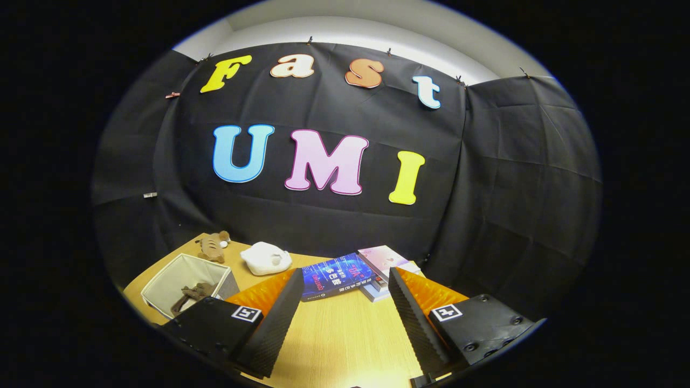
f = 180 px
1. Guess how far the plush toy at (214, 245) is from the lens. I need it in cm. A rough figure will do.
61
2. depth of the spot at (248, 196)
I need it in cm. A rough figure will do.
80
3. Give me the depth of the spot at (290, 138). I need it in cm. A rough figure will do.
76
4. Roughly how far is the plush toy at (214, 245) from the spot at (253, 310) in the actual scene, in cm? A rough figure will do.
80
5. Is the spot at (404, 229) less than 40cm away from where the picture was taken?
No.
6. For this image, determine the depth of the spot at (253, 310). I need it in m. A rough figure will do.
0.07
